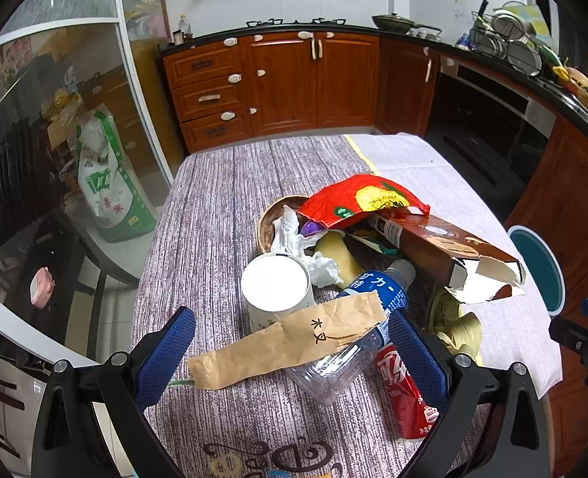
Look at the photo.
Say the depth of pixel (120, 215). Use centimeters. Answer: 84.9 centimeters
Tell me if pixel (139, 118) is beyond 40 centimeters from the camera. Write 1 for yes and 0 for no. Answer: 1
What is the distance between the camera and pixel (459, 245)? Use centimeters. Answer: 17.3 centimeters
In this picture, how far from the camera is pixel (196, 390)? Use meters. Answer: 0.186 meters
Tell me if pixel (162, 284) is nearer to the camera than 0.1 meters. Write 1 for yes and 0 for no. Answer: 0
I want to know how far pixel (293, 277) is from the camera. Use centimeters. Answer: 17.9 centimeters
